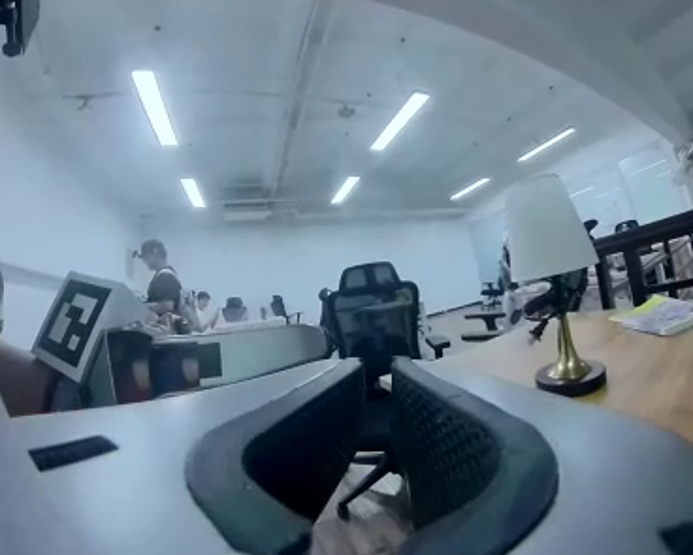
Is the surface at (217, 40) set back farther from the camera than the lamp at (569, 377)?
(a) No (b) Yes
b
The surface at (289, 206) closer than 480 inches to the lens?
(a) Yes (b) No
a
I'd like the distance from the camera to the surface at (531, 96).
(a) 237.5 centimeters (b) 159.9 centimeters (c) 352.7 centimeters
c
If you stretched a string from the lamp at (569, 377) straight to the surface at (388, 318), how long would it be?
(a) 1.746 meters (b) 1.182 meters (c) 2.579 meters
b
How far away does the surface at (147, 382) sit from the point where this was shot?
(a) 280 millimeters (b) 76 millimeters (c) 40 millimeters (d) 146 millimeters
d
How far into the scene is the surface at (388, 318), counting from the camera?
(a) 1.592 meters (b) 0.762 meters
a
